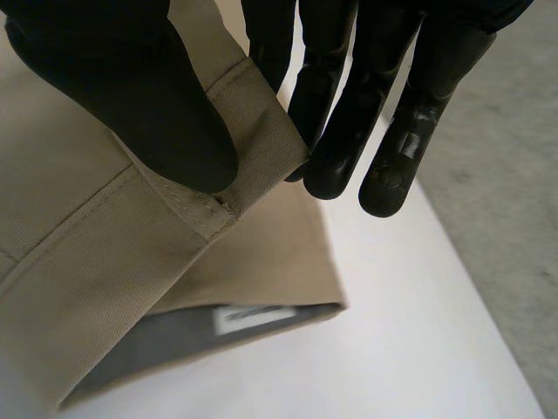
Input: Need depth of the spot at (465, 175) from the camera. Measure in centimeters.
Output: 60.7 cm
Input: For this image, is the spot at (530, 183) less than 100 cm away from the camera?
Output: yes
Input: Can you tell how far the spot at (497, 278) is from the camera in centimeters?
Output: 59.8 cm
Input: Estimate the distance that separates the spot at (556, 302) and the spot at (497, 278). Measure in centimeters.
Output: 8.6 cm
